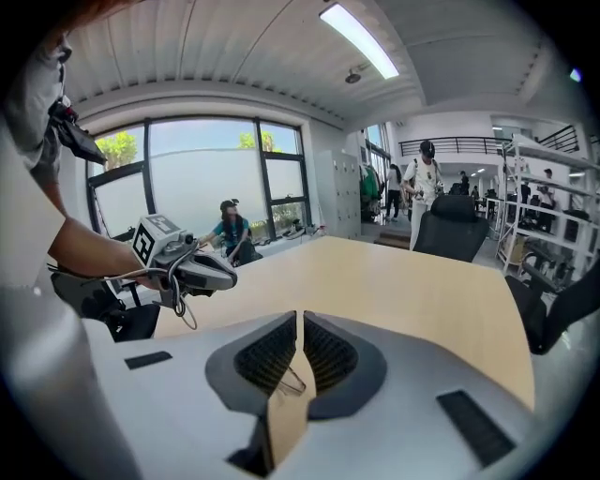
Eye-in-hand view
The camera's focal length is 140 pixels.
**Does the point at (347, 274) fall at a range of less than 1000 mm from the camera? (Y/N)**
Y

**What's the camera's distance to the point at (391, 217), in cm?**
344.2

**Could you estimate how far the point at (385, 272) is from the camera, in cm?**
47.9

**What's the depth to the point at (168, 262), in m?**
0.164

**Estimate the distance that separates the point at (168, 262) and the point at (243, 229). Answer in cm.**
168.8

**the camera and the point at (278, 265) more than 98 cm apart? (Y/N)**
N

